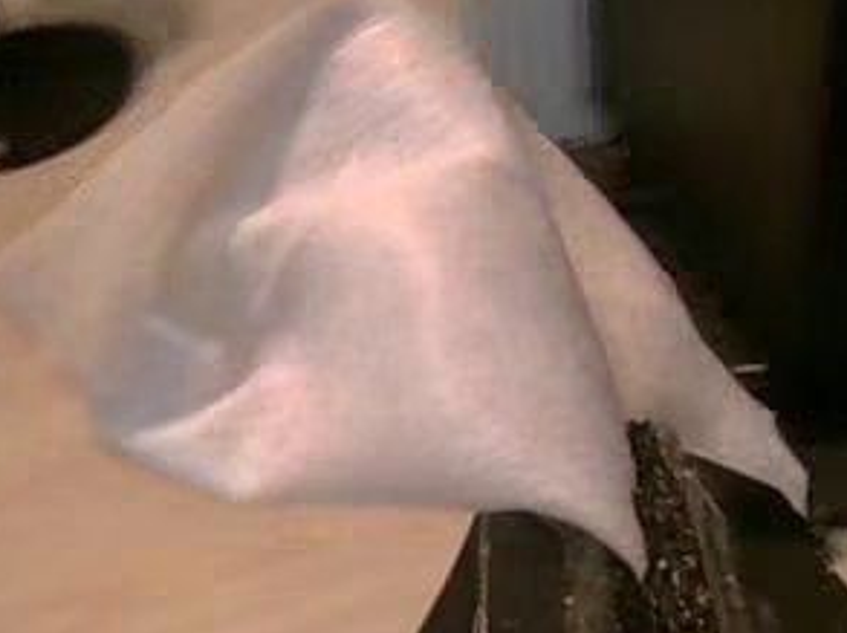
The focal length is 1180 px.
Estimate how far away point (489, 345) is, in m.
0.082
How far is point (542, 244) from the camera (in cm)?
9.0
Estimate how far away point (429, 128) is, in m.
0.092
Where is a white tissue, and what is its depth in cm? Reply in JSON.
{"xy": [339, 287], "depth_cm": 8.9}
